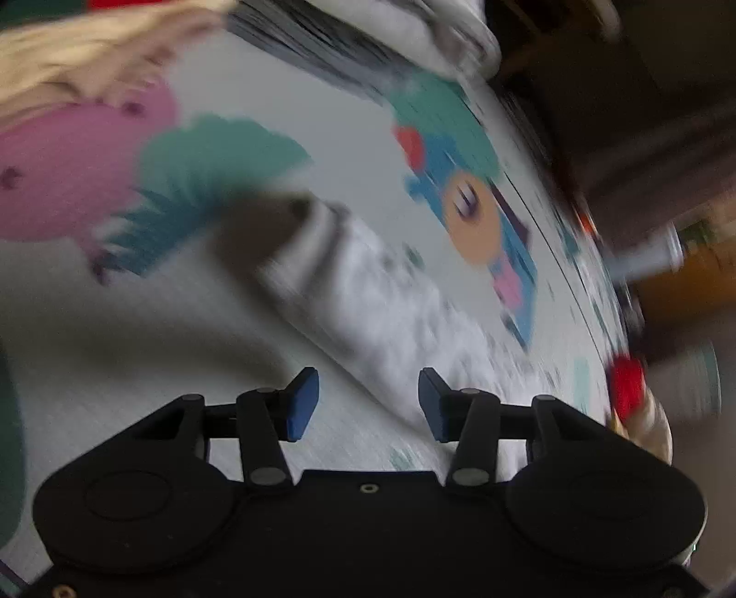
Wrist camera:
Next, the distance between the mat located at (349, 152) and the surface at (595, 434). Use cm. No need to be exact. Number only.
27
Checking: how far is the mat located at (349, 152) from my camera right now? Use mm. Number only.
272
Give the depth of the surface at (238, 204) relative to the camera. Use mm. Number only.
187
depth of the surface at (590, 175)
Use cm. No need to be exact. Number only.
84
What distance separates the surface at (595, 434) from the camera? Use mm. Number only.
69
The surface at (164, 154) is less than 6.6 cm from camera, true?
No.
